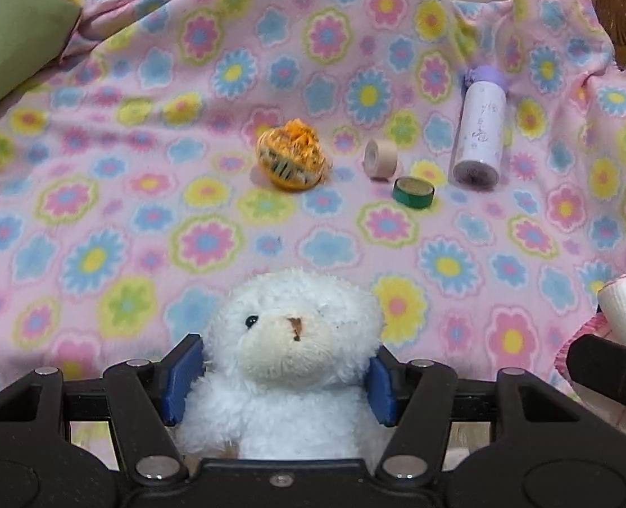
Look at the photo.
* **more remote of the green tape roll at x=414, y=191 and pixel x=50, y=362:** green tape roll at x=414, y=191
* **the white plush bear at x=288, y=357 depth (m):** 0.113
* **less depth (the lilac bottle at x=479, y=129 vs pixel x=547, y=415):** pixel x=547, y=415
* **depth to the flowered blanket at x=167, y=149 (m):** 0.491
